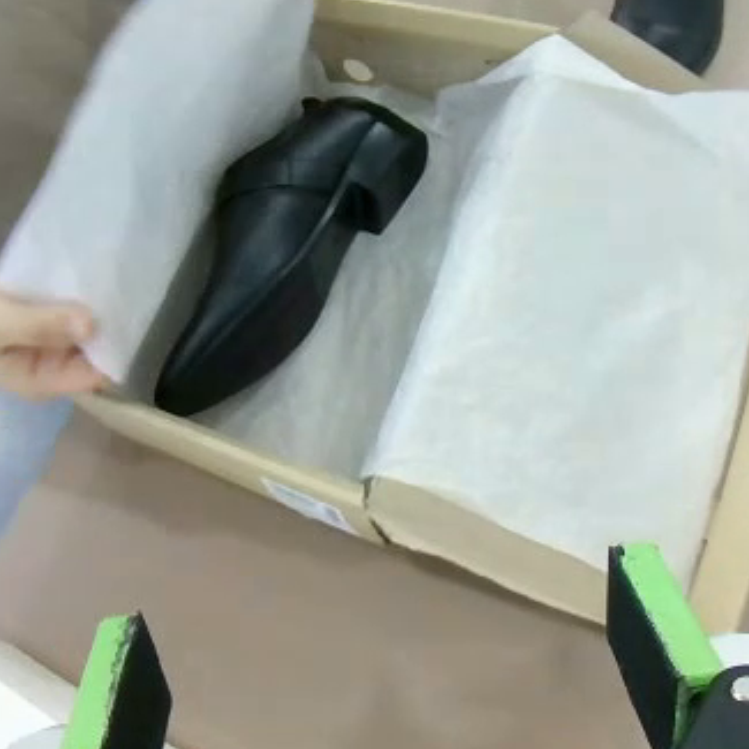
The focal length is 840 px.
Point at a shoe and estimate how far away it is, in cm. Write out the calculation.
Pixel: (346, 162)
Opposite edges: (215, 213), (326, 295)
Size in the image = √((326 - 215)² + (295 - 213)²) = 138 px
True size ≈ 9.1 cm
Depth = focal length · true size / size in the image = 840 · 9.1 / 138 = 55.4 cm
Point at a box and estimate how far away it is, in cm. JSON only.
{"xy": [418, 51], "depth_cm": 58.4}
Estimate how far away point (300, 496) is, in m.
0.444
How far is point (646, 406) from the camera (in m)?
0.466
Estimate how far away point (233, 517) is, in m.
0.548
